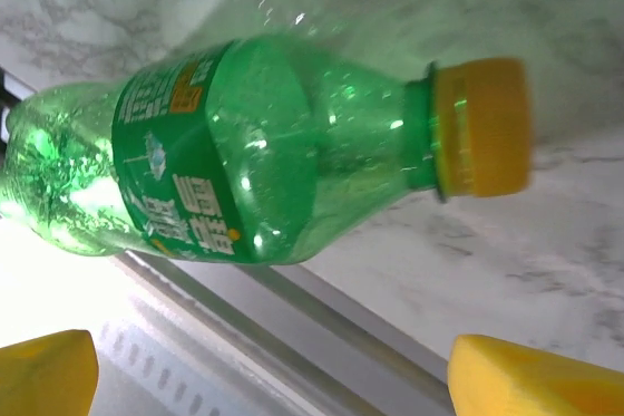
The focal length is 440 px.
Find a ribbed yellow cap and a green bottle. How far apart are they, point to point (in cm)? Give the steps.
Ribbed yellow cap: at (483, 107), depth ≈ 8.6 cm
Green bottle: at (242, 152), depth ≈ 9.9 cm
Gap across the image ≈ 4.9 cm
Depth gap = 9.9 − 8.6 = 1.3 cm
Total distance = √(gap across the image² + depth gap²) = √(4.9² + 1.3²) = 5.1 cm
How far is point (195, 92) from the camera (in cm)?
10.2
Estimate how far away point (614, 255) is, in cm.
12.0
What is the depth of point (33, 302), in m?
0.27
